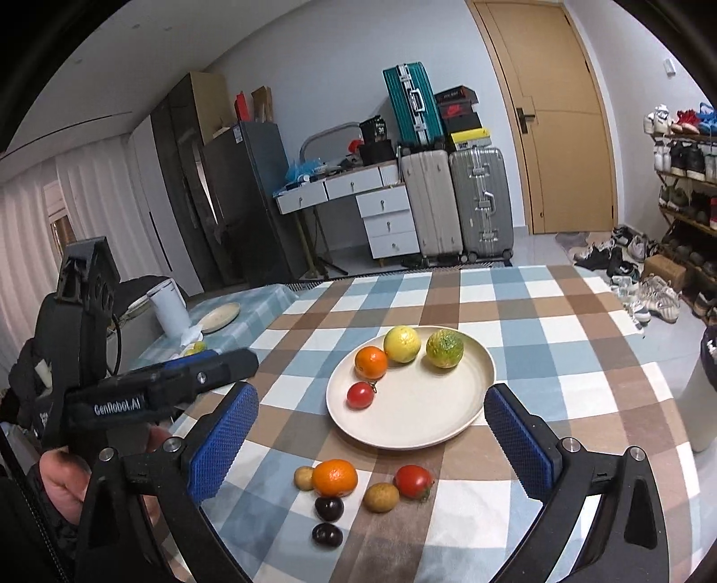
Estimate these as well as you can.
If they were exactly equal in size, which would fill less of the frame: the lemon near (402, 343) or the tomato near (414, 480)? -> the lemon
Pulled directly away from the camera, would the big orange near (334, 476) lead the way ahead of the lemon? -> no
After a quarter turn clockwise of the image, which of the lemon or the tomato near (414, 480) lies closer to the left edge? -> the tomato
